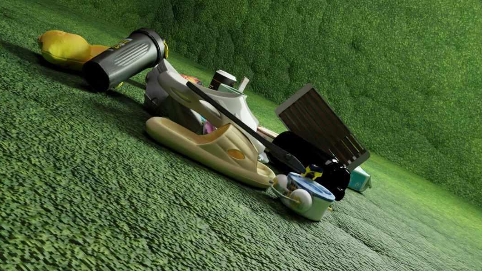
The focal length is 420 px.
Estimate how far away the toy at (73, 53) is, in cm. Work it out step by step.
Edge pixels: (37, 39), (96, 55)
Real size across the view: about 14.1 cm
Apparent size = sqrt((96 - 37)^2 + (55 - 39)^2) = 61 px
Depth = focal length * real size / apparent size = 420 * 14.1 / 61 = 97.1 cm
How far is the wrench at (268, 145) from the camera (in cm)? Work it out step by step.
Edge pixels: (186, 83), (305, 172)
Real size across the view: about 27.3 cm
Apparent size = sqrt((305 - 186)^2 + (172 - 83)^2) = 149 px
Depth = focal length * real size / apparent size = 420 * 27.3 / 149 = 77.0 cm
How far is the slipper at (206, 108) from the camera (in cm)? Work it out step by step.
Edge pixels: (157, 77), (264, 147)
Real size across the view: about 25.9 cm
Apparent size = sqrt((264 - 157)^2 + (147 - 77)^2) = 128 px
Depth = focal length * real size / apparent size = 420 * 25.9 / 128 = 85.0 cm
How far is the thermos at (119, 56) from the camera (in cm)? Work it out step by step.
Edge pixels: (89, 84), (161, 37)
Real size across the view: about 19.3 cm
Apparent size = sqrt((161 - 89)^2 + (84 - 37)^2) = 86 px
Depth = focal length * real size / apparent size = 420 * 19.3 / 86 = 94.3 cm
